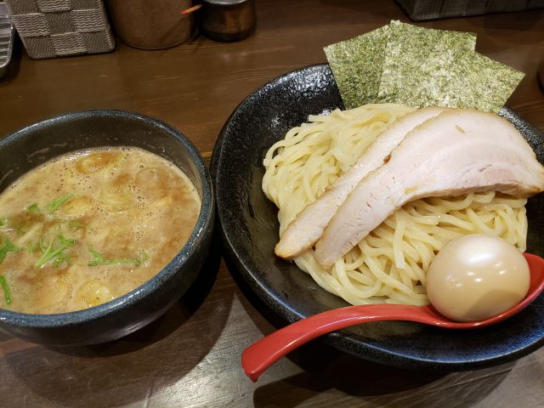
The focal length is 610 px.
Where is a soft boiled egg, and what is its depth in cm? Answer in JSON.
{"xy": [477, 278], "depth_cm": 31.0}
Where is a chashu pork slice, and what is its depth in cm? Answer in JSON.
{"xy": [344, 185], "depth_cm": 35.4}
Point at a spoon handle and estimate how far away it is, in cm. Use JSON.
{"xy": [320, 328], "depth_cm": 29.4}
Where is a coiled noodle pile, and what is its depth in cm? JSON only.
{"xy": [400, 231], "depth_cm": 35.3}
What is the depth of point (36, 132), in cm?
33.2
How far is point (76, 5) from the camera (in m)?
0.497
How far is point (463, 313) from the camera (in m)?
0.311
